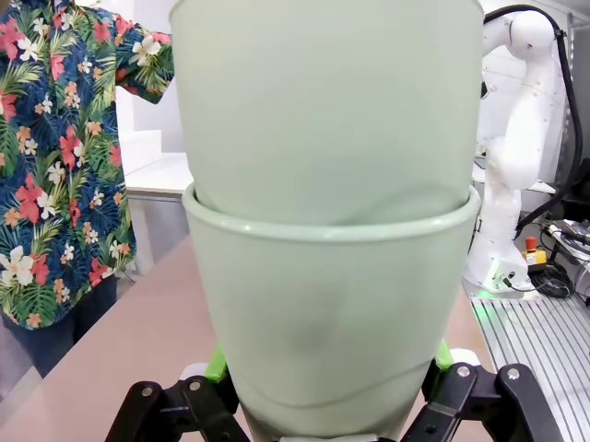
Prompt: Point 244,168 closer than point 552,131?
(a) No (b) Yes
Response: (b)

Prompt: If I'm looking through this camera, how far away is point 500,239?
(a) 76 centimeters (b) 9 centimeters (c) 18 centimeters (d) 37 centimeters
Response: (a)

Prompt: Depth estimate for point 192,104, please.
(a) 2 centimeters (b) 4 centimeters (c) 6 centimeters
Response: (c)

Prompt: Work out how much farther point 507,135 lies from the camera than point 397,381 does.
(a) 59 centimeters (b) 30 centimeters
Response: (a)

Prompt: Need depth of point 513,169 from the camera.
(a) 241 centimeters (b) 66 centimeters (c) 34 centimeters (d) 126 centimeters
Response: (b)

